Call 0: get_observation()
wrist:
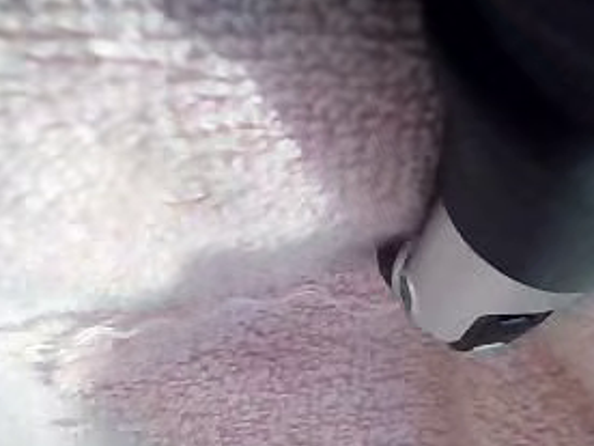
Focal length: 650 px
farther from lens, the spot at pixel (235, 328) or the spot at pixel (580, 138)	the spot at pixel (235, 328)
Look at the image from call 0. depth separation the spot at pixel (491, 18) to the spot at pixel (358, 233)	0.026 m
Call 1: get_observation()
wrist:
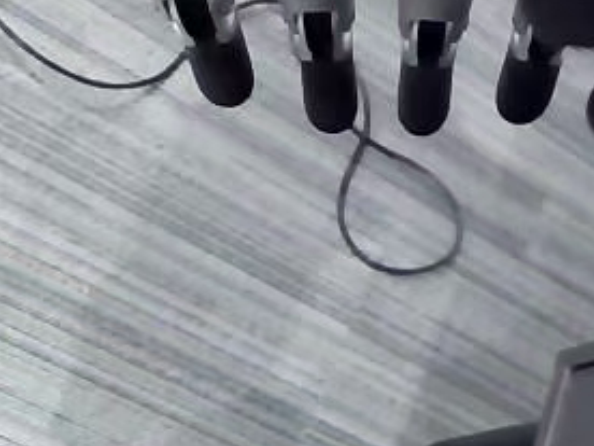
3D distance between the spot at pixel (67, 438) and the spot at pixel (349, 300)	0.254 m
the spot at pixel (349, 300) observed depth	0.646 m
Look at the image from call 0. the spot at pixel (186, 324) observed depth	0.121 m
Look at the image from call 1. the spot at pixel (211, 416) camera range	0.601 m
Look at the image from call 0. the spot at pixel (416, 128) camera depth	0.089 m
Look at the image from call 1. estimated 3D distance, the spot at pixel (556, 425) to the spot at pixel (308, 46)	0.333 m
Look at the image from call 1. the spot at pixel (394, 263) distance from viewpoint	0.664 m
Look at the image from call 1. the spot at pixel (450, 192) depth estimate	0.697 m
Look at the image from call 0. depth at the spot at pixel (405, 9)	0.090 m
